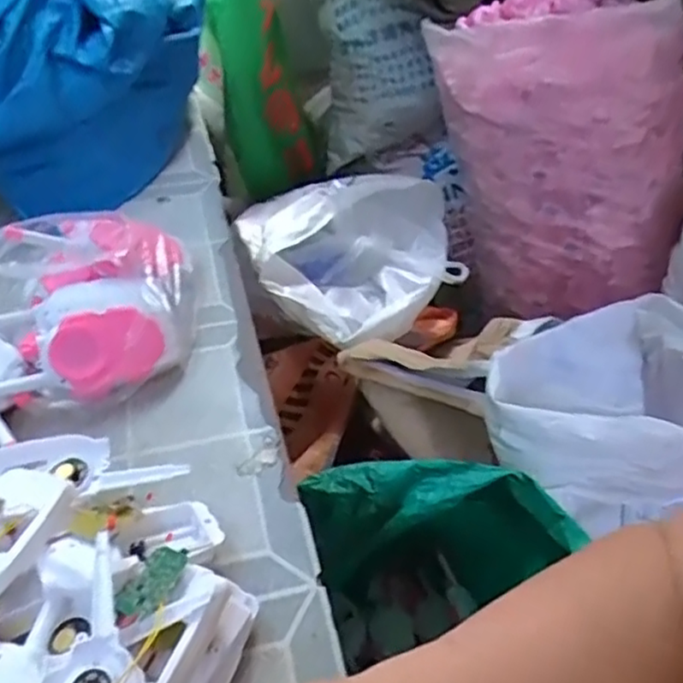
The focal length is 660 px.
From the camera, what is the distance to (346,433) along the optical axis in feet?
3.551

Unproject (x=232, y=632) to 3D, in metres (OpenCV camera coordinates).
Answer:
(-0.064, 0.172, 0.387)

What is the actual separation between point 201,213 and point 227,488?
0.398 m

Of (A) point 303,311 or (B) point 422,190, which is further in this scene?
(B) point 422,190

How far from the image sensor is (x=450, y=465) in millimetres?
809

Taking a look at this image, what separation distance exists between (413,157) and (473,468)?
89.1 cm

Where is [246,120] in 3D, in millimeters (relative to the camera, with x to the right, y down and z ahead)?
(-175, -406, 1204)

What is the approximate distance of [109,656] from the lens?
35.0 cm

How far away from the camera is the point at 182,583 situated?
38.2cm

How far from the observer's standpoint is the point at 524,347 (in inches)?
35.93

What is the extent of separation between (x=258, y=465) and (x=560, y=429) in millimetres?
457

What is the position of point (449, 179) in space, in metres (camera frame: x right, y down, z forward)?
(0.236, -0.353, 1.429)

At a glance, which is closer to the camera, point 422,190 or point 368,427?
point 368,427

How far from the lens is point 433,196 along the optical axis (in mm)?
1227

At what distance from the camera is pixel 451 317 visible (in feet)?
3.820

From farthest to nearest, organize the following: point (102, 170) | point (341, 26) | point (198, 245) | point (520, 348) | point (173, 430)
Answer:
1. point (341, 26)
2. point (520, 348)
3. point (102, 170)
4. point (198, 245)
5. point (173, 430)

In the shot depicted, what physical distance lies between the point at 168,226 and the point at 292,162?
79.8 cm

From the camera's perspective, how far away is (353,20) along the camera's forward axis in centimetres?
132.0

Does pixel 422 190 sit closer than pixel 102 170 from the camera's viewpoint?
No

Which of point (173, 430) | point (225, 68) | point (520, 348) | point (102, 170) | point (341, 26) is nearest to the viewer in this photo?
point (173, 430)

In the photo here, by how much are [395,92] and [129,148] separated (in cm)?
76.0

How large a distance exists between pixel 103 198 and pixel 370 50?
78.2cm

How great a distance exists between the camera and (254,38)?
1.081 m
